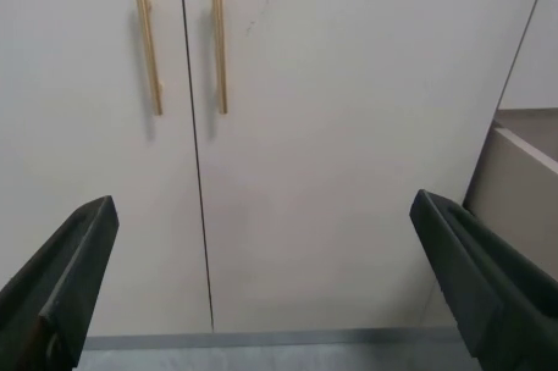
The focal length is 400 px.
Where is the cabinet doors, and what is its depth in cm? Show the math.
Pixel: (335, 160)
Edge pixels: (200, 165), (474, 165)
Apparent span = 474 − 200 = 274 px
Actual span ≈ 39.9 cm
Distance from the camera = focal length × actual span ÷ apparent span = 400 × 39.9 ÷ 274 = 58.2 cm
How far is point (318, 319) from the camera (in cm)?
78.5
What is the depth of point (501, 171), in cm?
56.6
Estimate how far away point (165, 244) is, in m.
0.664
